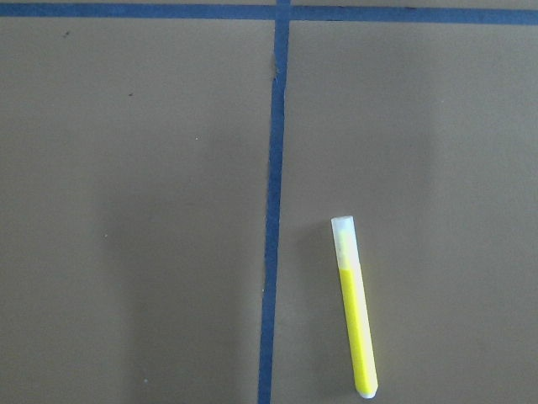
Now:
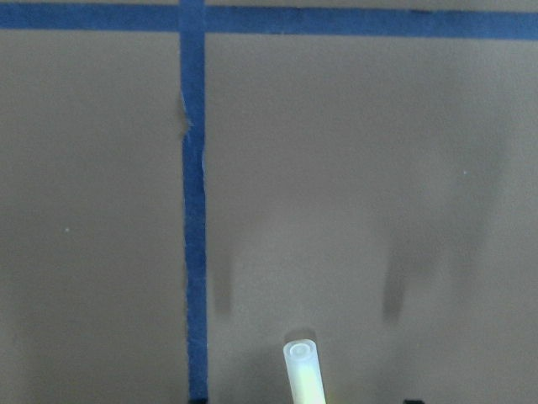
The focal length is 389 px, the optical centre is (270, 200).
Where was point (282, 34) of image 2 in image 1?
[333, 21]
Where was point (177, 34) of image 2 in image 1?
[274, 20]
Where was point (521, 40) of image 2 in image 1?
[469, 24]
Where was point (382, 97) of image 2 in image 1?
[391, 56]
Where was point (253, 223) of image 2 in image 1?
[313, 134]
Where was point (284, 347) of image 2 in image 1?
[331, 219]
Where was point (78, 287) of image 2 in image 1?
[198, 178]
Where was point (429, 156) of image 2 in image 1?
[420, 91]
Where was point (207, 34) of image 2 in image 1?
[290, 21]
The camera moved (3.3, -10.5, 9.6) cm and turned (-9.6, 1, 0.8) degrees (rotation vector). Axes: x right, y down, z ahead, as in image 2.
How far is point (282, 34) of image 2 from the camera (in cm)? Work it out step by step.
In image 1: (333, 21)
Lens distortion: small
With the camera's turn undone = (333, 21) rotated by (9.6, -1, -0.8) degrees = (329, -66)
Shift in y = -66 - 34 = -100 px
Pixels from centre = -66 - 200 = -266 px
Depth = (focal length * move down - pixels from centre * move ahead) / shift = (389 * (-10.5) - (-266) * 9.6) / (-100) = (-4084.5 - (-2553.6)) / (-100) = -1530.9 / (-100) = 15.3 cm
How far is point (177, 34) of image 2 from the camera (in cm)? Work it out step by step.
In image 1: (274, 20)
Lens distortion: small
With the camera's turn undone = (274, 20) rotated by (9.6, -1, -0.8) degrees = (264, -67)
Shift in y = -67 - 34 = -101 px
Pixels from centre = -67 - 200 = -267 px
Depth = (focal length * move down - pixels from centre * move ahead) / shift = (389 * (-10.5) - (-267) * 9.6) / (-101) = (-4084.5 - (-2563.2)) / (-101) = -1521.3 / (-101) = 15.1 cm
